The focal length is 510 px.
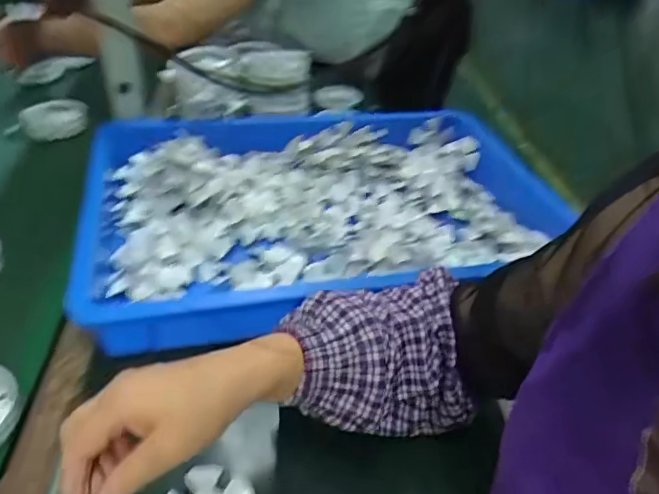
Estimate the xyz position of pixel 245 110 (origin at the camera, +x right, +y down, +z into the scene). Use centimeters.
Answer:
(-12.9, -20.8, 76.6)

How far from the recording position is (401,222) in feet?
2.272

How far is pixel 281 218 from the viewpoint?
66.0cm

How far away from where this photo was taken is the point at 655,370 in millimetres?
230

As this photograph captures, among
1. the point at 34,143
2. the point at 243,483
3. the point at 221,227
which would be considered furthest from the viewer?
the point at 34,143

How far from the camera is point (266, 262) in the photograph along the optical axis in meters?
0.596

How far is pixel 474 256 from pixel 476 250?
1.7 centimetres

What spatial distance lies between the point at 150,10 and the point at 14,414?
0.720 meters

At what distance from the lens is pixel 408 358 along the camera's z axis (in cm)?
40.3

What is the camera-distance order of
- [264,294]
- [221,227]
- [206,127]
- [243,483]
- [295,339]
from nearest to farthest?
[295,339] < [243,483] < [264,294] < [221,227] < [206,127]

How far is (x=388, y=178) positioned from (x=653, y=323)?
1.821 ft

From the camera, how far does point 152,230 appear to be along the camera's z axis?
582mm

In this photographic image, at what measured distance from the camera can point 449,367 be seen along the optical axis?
1.320 ft

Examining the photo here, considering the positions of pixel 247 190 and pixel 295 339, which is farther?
pixel 247 190

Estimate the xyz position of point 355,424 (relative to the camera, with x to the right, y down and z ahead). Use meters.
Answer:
(0.019, 0.134, 0.386)

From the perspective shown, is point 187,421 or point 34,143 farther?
point 34,143

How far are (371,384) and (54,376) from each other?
305mm

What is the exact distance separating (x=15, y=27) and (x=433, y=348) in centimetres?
99.9

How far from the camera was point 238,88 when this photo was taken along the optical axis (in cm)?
75.1

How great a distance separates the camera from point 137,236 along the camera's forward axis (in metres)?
0.567

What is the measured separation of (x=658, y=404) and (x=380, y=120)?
0.638m

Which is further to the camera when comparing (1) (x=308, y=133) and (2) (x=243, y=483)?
(1) (x=308, y=133)

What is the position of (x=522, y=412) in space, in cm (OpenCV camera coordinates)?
(10.8, 9.3, 29.5)
